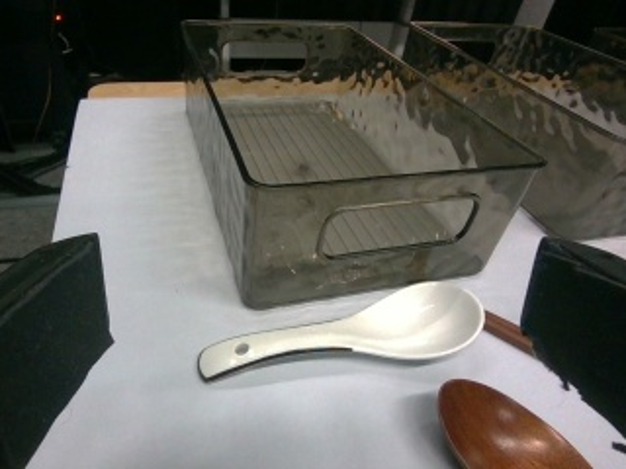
What depth would a depth sensor at the camera report for the point at [292, 194] (cm)? Round it.
18cm
What depth would a depth sensor at the camera report for the point at [257, 317] (cm)? Round it.
21cm
What depth would a depth sensor at the camera report for the point at [61, 135] (cm)? Round it.
136cm
What depth would a depth sensor at the camera report for the point at [267, 309] (cm)? Round it.
22cm
What depth would a depth sensor at the camera report for the point at [491, 411] (cm)? Round it.
17cm
